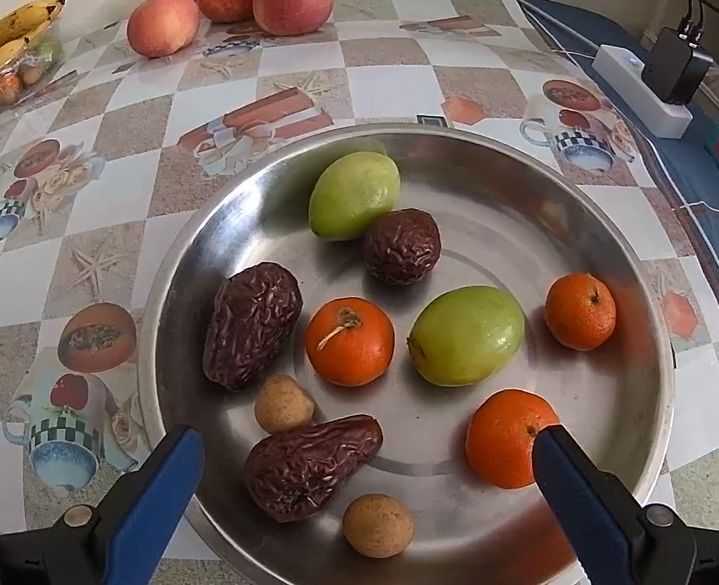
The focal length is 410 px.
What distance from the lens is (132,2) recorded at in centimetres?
36.6

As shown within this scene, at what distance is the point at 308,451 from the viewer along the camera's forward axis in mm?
133

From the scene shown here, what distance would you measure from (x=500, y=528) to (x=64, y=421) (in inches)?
8.15

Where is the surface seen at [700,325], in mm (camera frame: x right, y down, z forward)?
(205, 16, 185)

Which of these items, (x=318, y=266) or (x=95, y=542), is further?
(x=318, y=266)

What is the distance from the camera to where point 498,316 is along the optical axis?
15.1 cm

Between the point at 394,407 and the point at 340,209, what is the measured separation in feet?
0.296

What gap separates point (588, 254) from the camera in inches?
7.39

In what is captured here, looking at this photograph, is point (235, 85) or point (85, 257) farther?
point (235, 85)

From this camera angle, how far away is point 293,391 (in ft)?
0.489

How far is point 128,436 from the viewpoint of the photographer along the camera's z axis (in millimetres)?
158

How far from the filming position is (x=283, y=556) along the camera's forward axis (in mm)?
119

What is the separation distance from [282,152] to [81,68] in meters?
0.348

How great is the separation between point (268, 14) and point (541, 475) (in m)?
0.374

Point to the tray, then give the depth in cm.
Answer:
(623, 282), 17.2 cm

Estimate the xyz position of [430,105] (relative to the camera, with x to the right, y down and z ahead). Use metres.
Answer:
(0.048, -0.128, 0.259)

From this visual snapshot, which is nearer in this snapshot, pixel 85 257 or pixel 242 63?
pixel 85 257

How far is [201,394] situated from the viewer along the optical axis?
157mm
